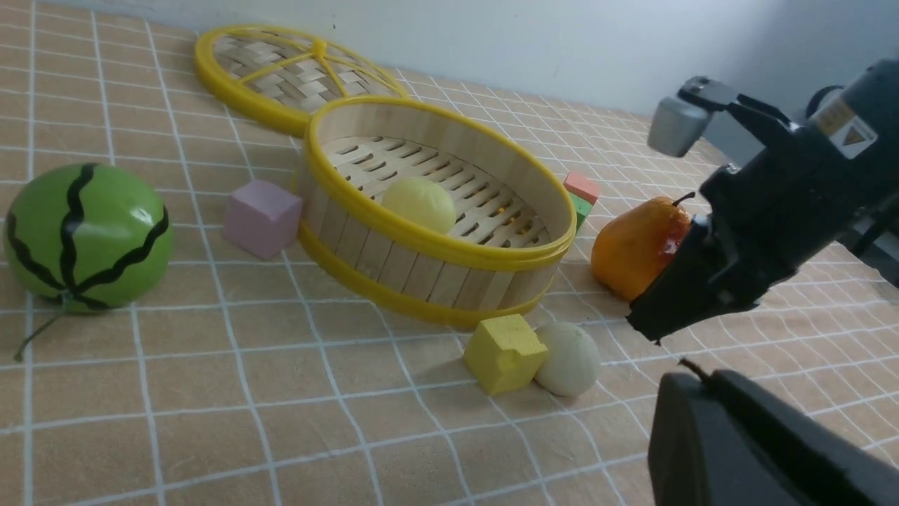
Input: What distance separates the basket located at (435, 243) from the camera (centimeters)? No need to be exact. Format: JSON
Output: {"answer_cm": 40}
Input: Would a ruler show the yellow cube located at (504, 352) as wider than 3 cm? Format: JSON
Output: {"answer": true}
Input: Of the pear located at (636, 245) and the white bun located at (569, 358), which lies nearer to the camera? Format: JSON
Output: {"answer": "white bun"}
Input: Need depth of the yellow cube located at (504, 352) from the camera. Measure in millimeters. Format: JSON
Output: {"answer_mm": 389}
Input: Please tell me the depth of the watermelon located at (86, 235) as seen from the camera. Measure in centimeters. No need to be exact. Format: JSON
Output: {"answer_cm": 30}
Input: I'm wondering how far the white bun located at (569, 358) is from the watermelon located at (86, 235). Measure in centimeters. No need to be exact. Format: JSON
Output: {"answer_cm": 28}
